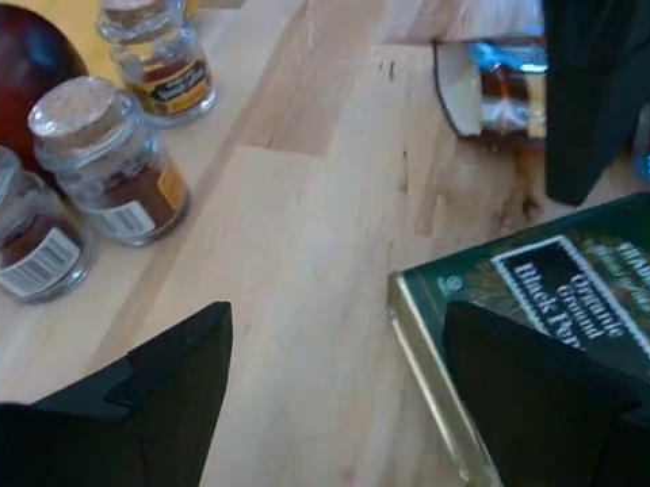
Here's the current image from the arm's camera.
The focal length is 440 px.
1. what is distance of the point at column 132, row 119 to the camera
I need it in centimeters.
14.3 centimeters
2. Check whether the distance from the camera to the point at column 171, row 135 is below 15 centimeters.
no
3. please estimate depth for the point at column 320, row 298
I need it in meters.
0.157 meters
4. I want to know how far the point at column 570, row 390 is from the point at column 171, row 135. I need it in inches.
7.7 inches
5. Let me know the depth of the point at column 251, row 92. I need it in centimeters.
22.2 centimeters
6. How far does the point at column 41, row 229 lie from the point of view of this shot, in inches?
5.8 inches
